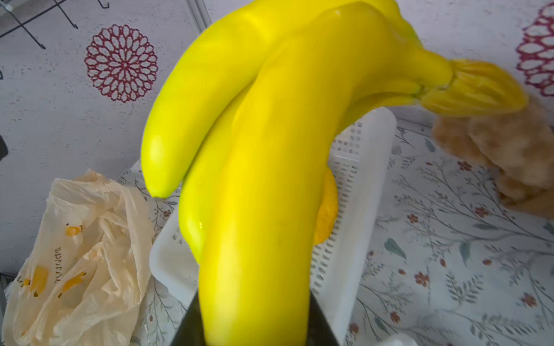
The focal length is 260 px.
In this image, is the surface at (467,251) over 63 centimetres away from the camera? No.
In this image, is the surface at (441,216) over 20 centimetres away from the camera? Yes.
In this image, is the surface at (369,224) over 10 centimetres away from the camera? Yes.
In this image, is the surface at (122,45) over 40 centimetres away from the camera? Yes.
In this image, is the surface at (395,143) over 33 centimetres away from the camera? Yes.
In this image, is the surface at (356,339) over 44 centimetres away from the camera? No.
